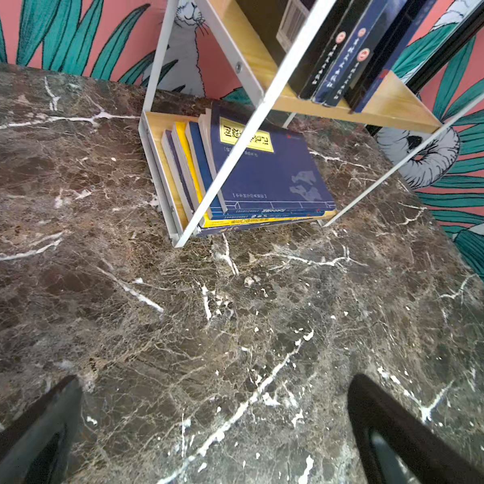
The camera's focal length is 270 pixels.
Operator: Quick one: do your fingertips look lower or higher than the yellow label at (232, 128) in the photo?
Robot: In the photo, the fingertips appear lower than the yellow label at (232, 128).
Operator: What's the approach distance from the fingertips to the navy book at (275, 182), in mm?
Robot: About 285 mm, forward only.
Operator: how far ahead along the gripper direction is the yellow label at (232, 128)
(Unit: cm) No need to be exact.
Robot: I'd say 31 cm.
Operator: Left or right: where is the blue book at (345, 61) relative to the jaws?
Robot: Right, judging by the image.
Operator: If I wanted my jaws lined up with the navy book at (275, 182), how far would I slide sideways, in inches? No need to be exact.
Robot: 3 in right.
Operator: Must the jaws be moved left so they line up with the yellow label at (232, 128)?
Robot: No
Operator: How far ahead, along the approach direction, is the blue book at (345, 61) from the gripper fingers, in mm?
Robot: About 159 mm.
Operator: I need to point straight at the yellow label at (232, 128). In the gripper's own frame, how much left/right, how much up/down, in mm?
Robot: Go 31 mm right and 44 mm up.
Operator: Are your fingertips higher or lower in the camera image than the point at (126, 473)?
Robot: In the camera image, the fingertips appear higher than the point at (126, 473).
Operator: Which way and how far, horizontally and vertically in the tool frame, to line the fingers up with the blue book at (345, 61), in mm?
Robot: Move 97 mm right and 103 mm up.
